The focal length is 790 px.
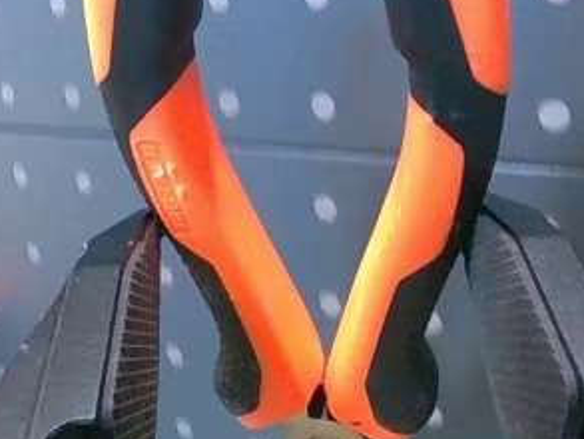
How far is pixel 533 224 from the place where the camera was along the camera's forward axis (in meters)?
0.127

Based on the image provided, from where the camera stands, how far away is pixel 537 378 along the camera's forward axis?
4.26 inches

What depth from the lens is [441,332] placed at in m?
0.198

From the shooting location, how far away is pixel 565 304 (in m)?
0.110

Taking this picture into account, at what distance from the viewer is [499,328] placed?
4.88 inches

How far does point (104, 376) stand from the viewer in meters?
0.100

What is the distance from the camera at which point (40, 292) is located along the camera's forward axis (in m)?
0.263

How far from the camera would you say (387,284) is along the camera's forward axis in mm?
135

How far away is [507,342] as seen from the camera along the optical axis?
0.395ft
